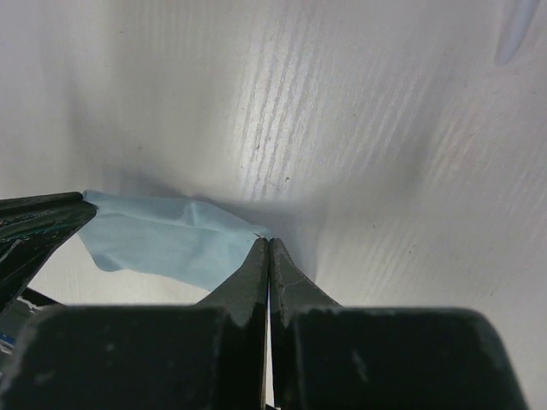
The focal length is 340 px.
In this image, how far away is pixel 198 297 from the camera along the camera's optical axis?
21.2 cm

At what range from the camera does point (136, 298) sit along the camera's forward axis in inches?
9.14

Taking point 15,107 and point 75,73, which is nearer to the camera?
point 75,73

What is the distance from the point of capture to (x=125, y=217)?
19.4 cm

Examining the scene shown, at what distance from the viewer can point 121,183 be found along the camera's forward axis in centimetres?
19.9

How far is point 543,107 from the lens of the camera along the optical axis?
12.0cm

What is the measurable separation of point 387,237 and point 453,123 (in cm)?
5.7

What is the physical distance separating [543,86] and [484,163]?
0.103 feet

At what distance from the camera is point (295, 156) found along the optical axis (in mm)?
157

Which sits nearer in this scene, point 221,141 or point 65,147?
point 221,141

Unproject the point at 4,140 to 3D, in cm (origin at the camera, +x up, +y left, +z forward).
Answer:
(4.2, 17.6, 21.9)

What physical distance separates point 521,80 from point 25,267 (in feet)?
0.753

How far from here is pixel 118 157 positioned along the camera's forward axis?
0.193m

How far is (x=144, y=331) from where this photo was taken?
33 millimetres

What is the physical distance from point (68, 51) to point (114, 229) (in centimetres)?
10.0

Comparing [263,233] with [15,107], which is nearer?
[263,233]

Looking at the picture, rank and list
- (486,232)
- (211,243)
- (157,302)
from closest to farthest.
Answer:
(486,232) → (211,243) → (157,302)

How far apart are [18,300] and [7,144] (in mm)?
143

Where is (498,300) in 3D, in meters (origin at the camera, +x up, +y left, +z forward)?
(-0.043, -0.101, 0.150)

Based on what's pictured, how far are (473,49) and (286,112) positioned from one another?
0.075 m

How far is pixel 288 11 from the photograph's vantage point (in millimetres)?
136

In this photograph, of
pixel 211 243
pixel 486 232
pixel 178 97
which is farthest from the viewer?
pixel 211 243

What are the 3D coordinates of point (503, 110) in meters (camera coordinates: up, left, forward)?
(0.035, -0.086, 0.124)
